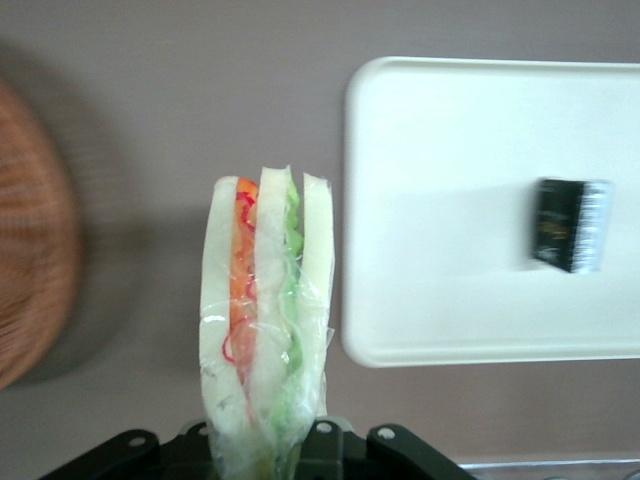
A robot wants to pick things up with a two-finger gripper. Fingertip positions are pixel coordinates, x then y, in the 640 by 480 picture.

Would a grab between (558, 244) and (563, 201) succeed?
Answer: No

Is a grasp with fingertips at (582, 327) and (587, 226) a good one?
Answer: No

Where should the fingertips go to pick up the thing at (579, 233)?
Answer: [[556, 276], [565, 167]]

